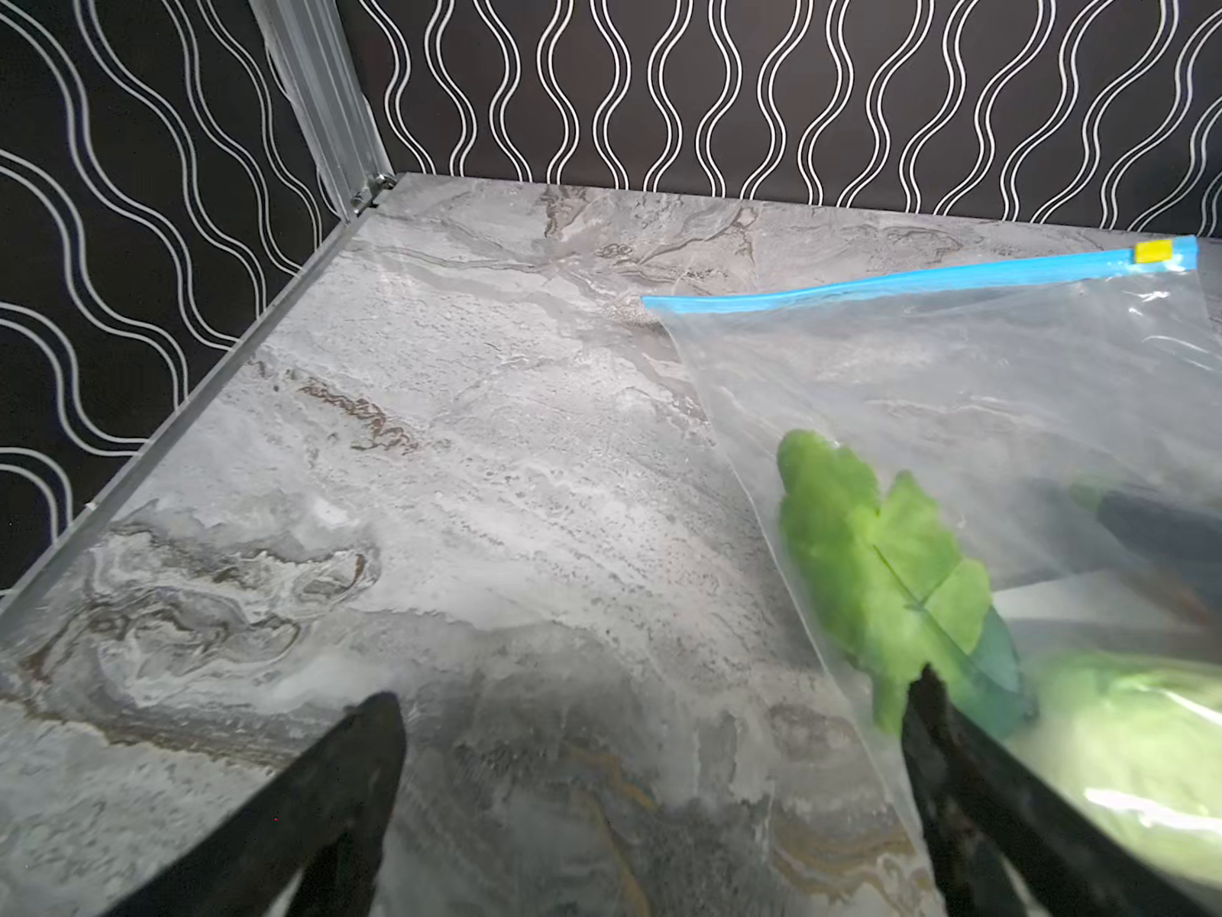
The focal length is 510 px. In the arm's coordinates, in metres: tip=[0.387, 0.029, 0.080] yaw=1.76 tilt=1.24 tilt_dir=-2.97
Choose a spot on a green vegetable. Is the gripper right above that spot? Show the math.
Green vegetable: at (900, 594)
Where the gripper would land: (642, 810)
Offset right in the picture ≈ 0.063 m
Offset up in the picture ≈ 0.032 m
Picture right, in the arm's axes = (cos(yaw), sin(yaw)) = (cos(1.76), sin(1.76)) = (-0.188, 0.982)
Picture up, in the arm's axes = (-sin(yaw), cos(yaw)) = (-0.982, -0.188)
Move = offset right * picture right + offset up * picture up = 0.063 * (-0.188, 0.982) + 0.032 * (-0.982, -0.188) = (-0.043, 0.056) m
New position = tip + move = (0.387, 0.029) + (-0.043, 0.056) = (0.344, 0.085) m
Length of the move = sqrt((-0.043)^2 + 0.056^2) = 0.071 m
Lined up (within 0.02 m)? 0.071 >= 0.02, so no
